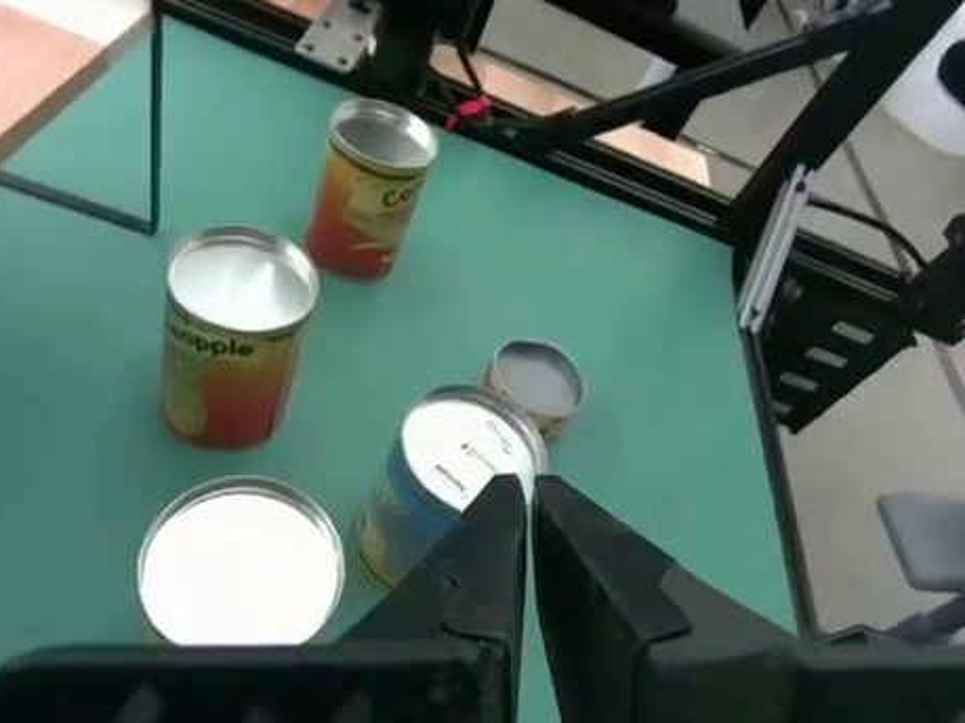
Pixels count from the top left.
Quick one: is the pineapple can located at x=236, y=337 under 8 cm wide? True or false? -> true
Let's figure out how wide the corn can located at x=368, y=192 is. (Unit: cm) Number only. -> 5.9
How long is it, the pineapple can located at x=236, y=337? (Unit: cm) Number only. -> 11.2
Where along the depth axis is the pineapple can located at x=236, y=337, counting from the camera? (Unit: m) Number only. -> 0.290
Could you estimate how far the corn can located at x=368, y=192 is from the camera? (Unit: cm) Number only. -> 41.2
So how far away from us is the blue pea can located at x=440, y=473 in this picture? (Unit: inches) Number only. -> 11.2
